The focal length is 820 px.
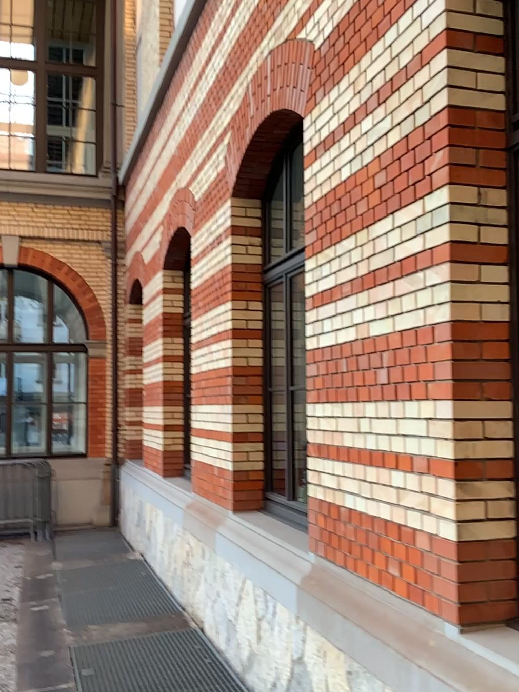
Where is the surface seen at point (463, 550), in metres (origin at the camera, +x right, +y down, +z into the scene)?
(0.71, 0.71, 2.83)

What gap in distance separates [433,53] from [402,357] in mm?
1167

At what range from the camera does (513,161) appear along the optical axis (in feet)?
9.77

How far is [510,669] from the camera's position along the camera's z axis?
8.02ft

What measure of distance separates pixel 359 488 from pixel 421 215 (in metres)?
1.28

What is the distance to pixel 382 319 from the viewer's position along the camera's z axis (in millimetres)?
3445

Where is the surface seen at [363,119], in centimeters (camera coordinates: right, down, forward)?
(47, -102, 365)

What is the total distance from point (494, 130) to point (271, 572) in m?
2.78

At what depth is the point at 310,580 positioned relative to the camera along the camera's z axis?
4.11 metres

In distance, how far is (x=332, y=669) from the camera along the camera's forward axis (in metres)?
3.63

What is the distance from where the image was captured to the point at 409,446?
3.18m

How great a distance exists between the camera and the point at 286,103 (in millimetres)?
4736

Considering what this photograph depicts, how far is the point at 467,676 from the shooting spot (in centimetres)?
261

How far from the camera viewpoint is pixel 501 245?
9.67ft

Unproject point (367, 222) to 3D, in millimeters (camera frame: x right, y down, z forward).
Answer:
(477, -543, 3591)
